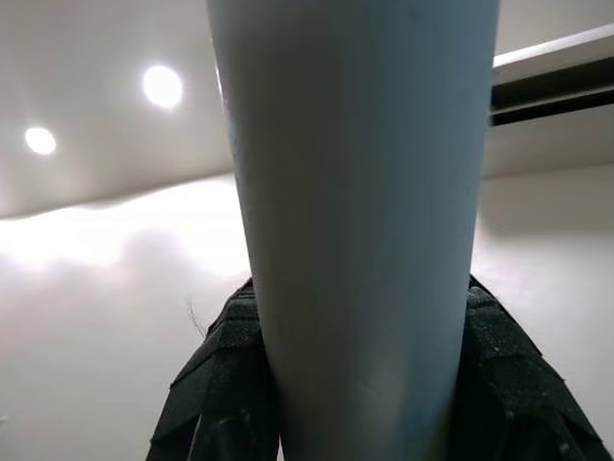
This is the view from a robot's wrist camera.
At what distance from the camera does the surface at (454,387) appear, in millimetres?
roughly 66 millimetres
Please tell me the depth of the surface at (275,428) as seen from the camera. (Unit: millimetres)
roughly 71 millimetres
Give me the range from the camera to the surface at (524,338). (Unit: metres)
roughly 0.07 metres
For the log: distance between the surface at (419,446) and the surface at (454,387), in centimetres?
roughly 1 centimetre
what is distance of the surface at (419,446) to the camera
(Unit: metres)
roughly 0.07 metres
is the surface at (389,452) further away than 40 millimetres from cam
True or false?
true
